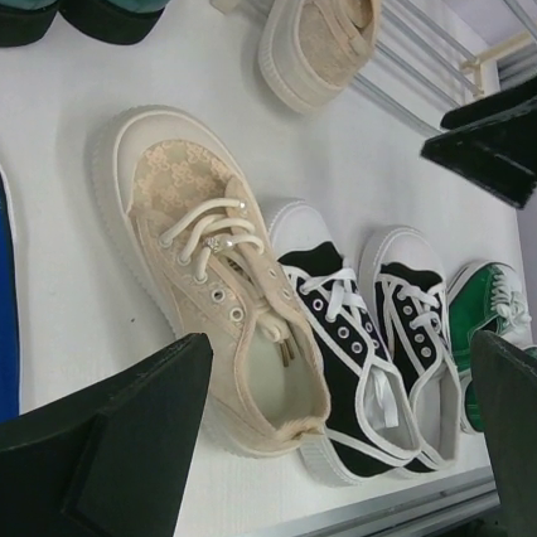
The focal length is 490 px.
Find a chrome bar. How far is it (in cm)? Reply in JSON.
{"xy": [434, 28], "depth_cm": 72.3}
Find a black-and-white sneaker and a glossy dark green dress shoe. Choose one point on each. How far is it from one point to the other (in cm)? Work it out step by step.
Black-and-white sneaker: at (402, 284), depth: about 46.8 cm
Glossy dark green dress shoe: at (115, 10), depth: about 32.8 cm
Gap in the image plane: about 28.1 cm
Depth gap = 46.8 - 32.8 = 14.0 cm
Total distance = sqrt(gap in the image plane^2 + depth gap^2) = sqrt(28.1^2 + 14.0^2) = 31.4 cm
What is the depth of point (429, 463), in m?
0.417
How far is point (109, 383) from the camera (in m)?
0.101
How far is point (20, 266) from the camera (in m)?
0.290
